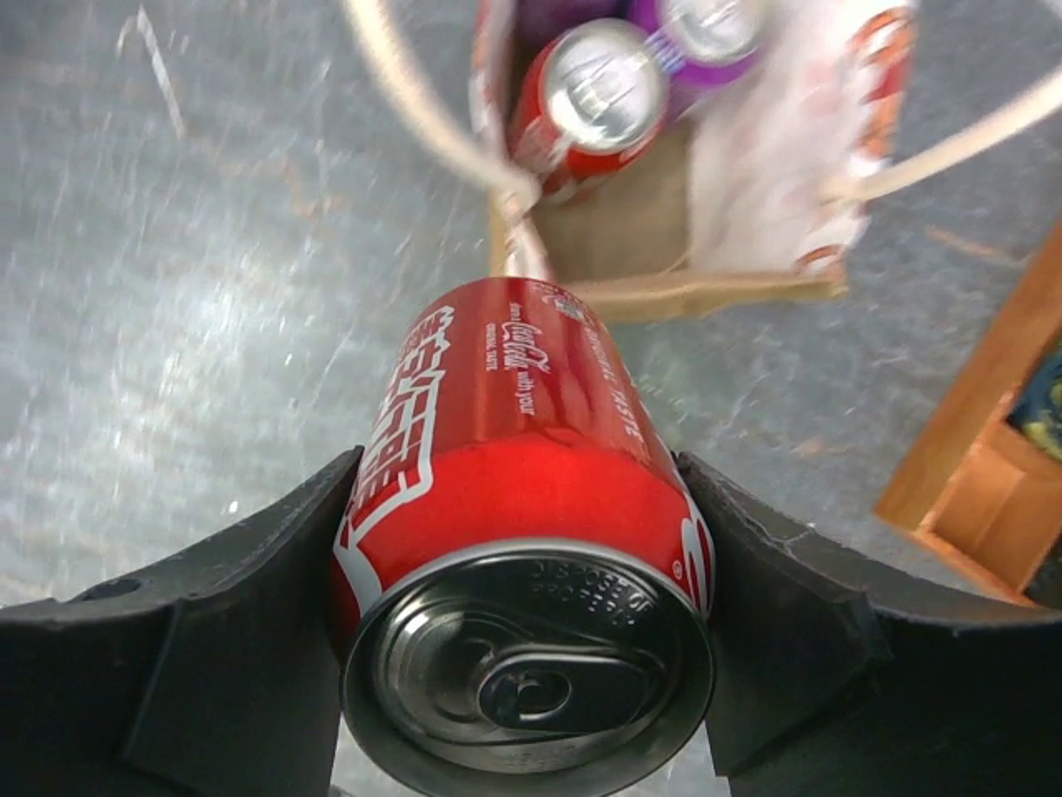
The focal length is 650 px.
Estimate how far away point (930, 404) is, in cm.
45.3
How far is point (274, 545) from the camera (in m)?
0.093
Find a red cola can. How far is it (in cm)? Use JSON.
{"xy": [521, 563], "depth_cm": 8.5}
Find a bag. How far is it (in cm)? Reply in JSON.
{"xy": [742, 208], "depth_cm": 35.9}
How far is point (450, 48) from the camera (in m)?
0.382
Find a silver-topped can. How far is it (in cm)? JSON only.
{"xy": [706, 42], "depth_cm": 29.0}
